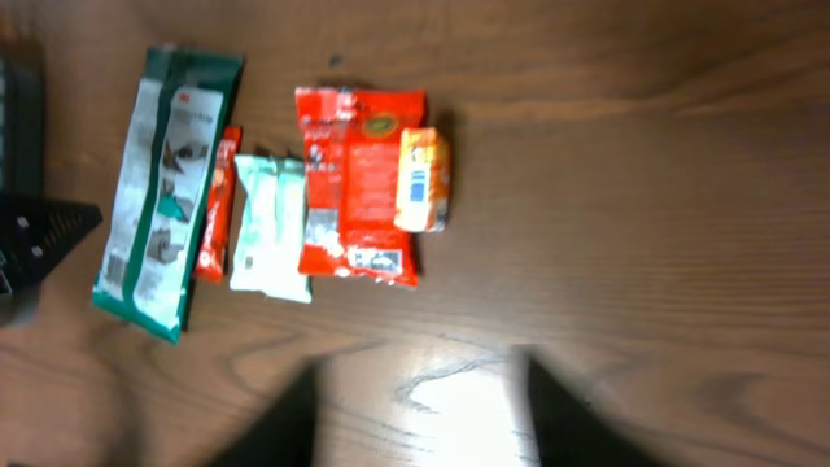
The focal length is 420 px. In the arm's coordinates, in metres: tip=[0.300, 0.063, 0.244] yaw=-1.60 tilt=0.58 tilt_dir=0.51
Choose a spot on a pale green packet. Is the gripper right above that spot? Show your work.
Pale green packet: at (272, 177)
Spot straight below the gripper: (514, 293)
Gap right in the image ≈ -0.206 m
Gap up in the image ≈ 0.099 m
Image right, in the arm's axes = (cos(yaw), sin(yaw)) = (cos(-1.60), sin(-1.60)) = (-0.029, -1.000)
Image up, in the arm's axes = (-sin(yaw), cos(yaw)) = (1.000, -0.029)
Move = gap right × image right + gap up × image up = -0.206 × (-0.029, -1.000) + 0.099 × (1.000, -0.029) = (0.105, 0.203) m
Goal = tip + move = (0.300, 0.063) + (0.105, 0.203) = (0.405, 0.266) m
Distance to move = √(0.105² + 0.203²) = 0.229 m
Lined up (within 0.02 m)? 0.229 ≥ 0.02, so no
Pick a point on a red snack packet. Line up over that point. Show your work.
Red snack packet: at (355, 121)
Spot straight below the gripper: (514, 293)
Gap right in the image ≈ -0.123 m
Gap up in the image ≈ 0.141 m
Image right, in the arm's axes = (cos(yaw), sin(yaw)) = (cos(-1.60), sin(-1.60)) = (-0.029, -1.000)
Image up, in the arm's axes = (-sin(yaw), cos(yaw)) = (1.000, -0.029)
Move = gap right × image right + gap up × image up = -0.123 × (-0.029, -1.000) + 0.141 × (1.000, -0.029) = (0.145, 0.119) m
Goal = tip + move = (0.300, 0.063) + (0.145, 0.119) = (0.445, 0.182) m
Distance to move = √(0.145² + 0.119²) = 0.188 m
Lined up before the move (within 0.02 m)? 0.188 ≥ 0.02, so no
